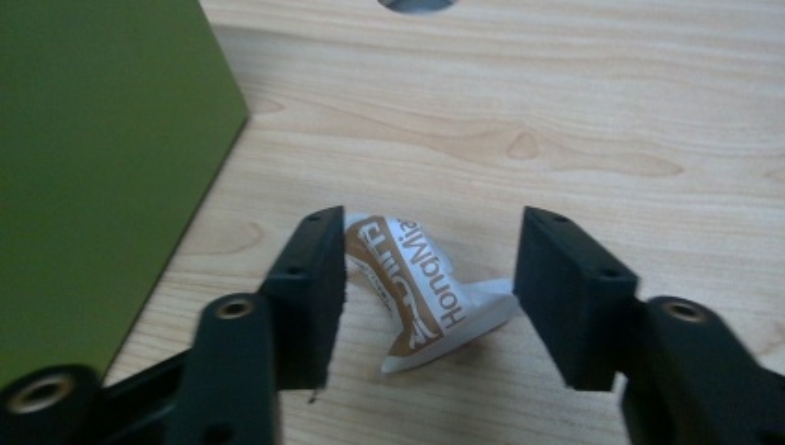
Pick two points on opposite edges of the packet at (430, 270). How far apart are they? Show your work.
Physical size ≈ 3.7 cm
Edges: (416, 222), (454, 348)
Size in pixels = sqrt((454 - 416)^2 + (348 - 222)^2) = 132 px
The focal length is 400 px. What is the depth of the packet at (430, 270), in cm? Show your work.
Distance = focal length * physical size / size in pixels = 400 * 3.7 / 132 = 11.2 cm
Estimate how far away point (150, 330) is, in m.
0.129
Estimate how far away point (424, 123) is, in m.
0.170
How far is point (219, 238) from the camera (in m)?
0.146
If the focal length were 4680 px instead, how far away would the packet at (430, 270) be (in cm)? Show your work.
Distance = focal length * physical size / size in pixels = 4680 * 3.7 / 132 = 131.2 cm
